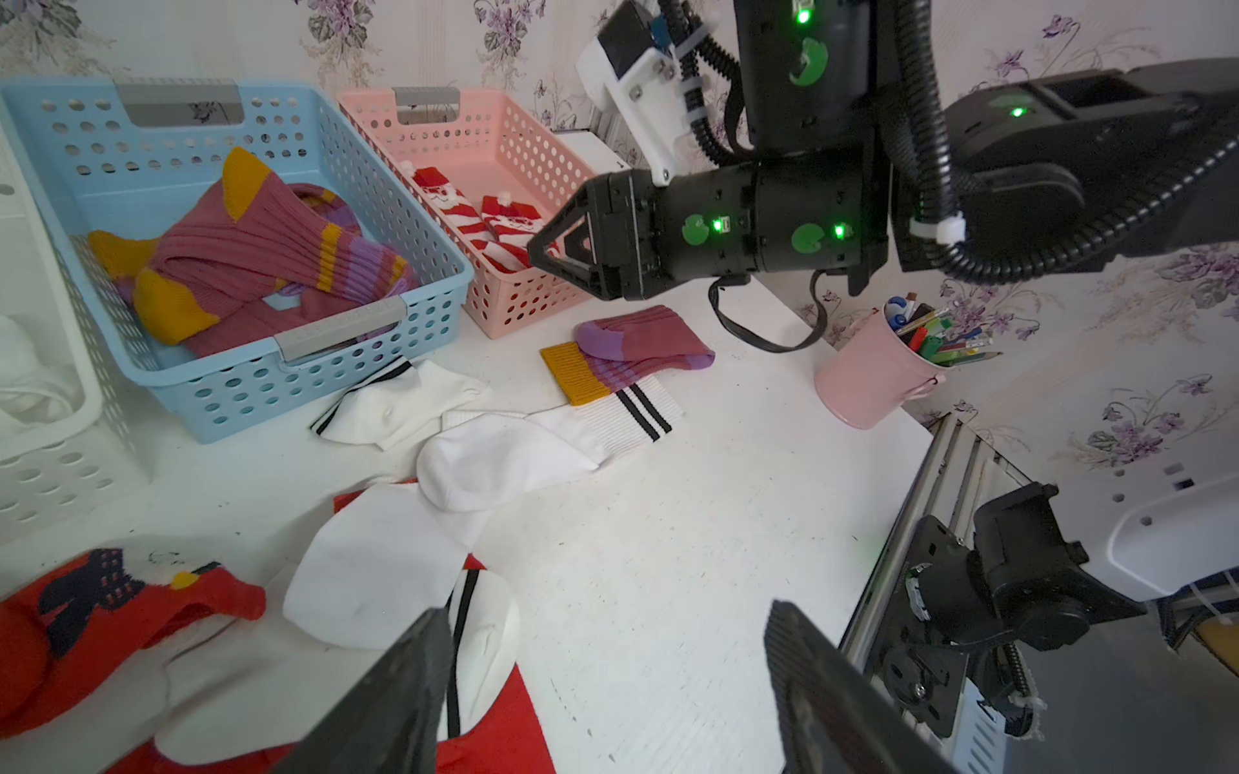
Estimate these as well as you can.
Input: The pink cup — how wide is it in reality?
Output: roughly 110 millimetres
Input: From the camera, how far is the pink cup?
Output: roughly 484 millimetres
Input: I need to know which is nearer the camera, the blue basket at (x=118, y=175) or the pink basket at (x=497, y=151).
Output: the blue basket
